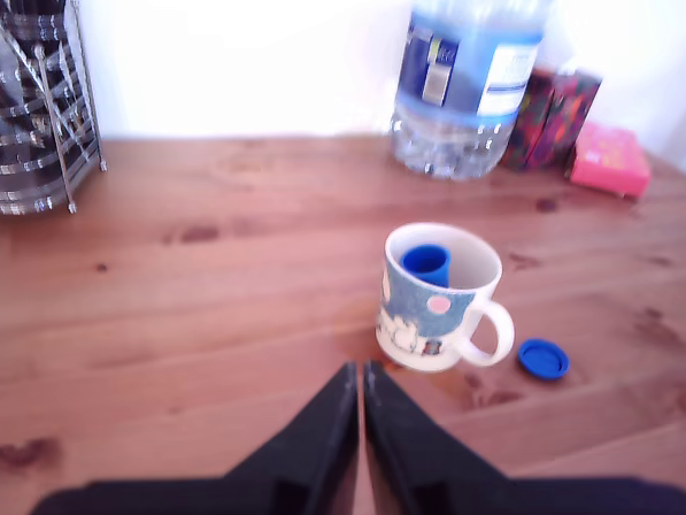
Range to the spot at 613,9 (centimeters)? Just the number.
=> 74.9
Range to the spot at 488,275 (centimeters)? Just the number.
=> 37.7
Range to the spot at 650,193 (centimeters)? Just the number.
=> 70.1
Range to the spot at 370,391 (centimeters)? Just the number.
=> 10.9
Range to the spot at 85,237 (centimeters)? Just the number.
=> 46.2
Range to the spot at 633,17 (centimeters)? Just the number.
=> 76.8
